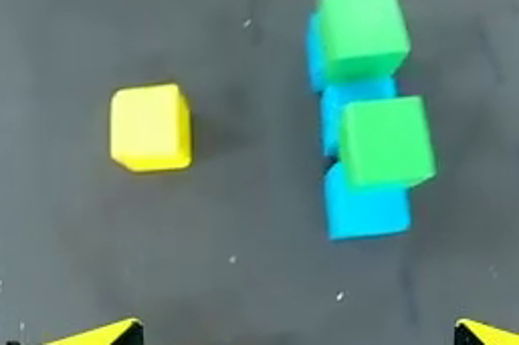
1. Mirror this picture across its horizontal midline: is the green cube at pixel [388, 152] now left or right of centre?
right
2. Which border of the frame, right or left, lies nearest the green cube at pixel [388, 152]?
right
